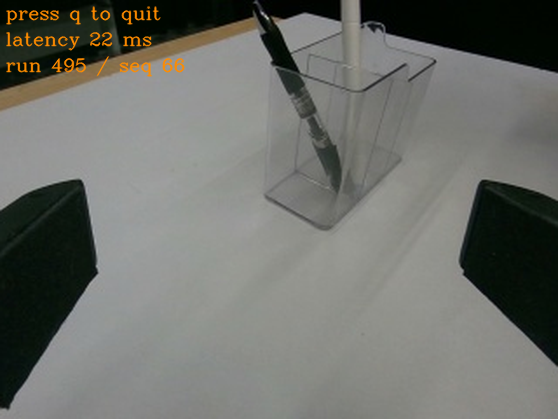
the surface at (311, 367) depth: 19.3 centimeters
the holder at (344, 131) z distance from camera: 22.0 centimeters
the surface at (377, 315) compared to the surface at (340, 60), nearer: the surface at (377, 315)
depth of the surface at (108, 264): 23.1 centimeters
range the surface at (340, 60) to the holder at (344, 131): 9.5 centimeters
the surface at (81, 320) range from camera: 20.1 centimeters
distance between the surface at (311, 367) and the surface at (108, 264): 13.7 centimeters
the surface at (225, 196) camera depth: 29.0 centimeters
